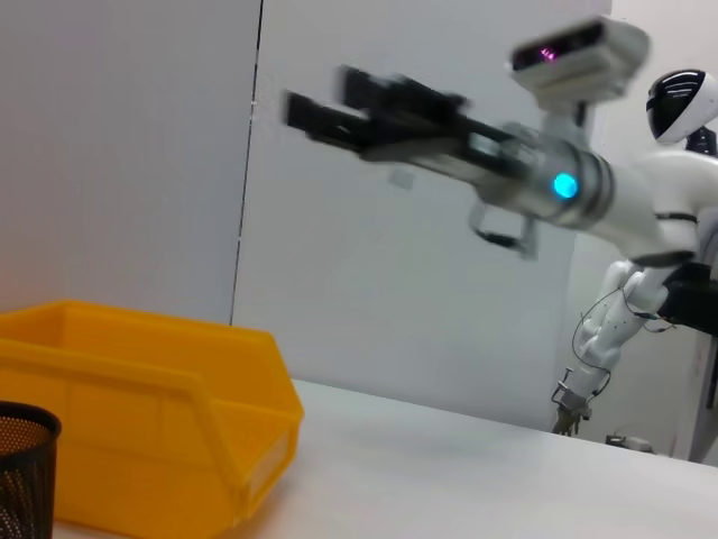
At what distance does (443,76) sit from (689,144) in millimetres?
1513

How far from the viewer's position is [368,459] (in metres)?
0.627

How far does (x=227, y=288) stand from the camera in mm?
861

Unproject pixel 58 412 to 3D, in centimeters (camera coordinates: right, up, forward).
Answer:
(-18.6, -8.9, 43.8)

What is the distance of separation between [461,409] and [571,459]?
0.157 metres

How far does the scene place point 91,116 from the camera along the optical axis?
574 mm

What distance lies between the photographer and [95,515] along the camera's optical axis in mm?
447

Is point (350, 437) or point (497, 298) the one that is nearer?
point (350, 437)

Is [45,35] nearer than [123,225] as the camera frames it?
Yes

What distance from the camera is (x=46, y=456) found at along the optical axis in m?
0.334

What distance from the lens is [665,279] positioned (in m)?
1.828

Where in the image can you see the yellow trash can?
[146, 426]

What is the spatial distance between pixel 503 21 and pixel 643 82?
5.824 feet

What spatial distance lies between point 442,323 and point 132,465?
0.453 m

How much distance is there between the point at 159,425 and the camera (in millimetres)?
424

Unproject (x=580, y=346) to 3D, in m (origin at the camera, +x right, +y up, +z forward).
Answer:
(0.654, -0.213, 1.969)

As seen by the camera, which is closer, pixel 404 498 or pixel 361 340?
pixel 404 498

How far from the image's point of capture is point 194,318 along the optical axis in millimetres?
795
